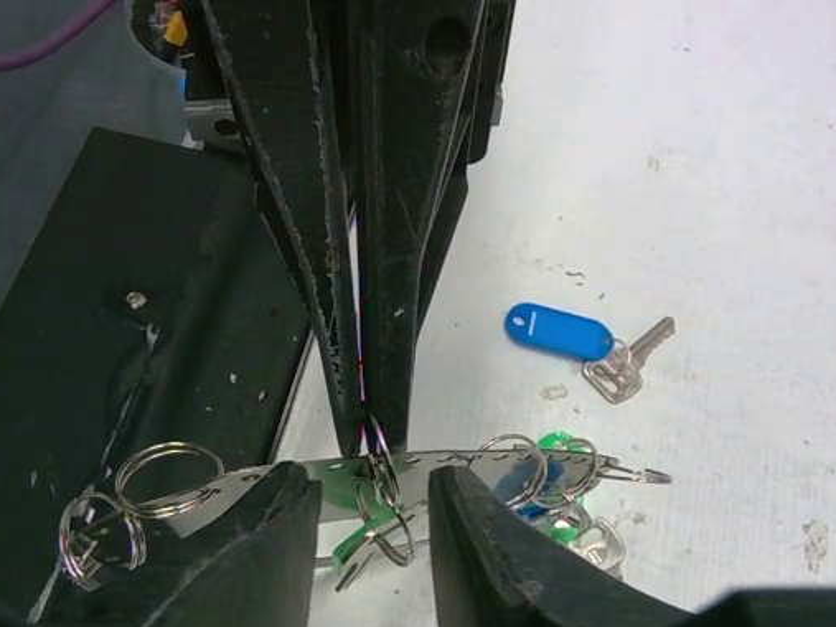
### Of the green key @ x=350, y=546 and the blue-headed key @ x=563, y=329, which is closer to the fingertips on the gripper?
green key

### is the black base plate @ x=106, y=329 sitting to the left of the fingers? Answer yes or no.
Yes.

### In the image, to move the black base plate @ x=106, y=329 to the green key @ x=350, y=546, is the direction down or up?
down

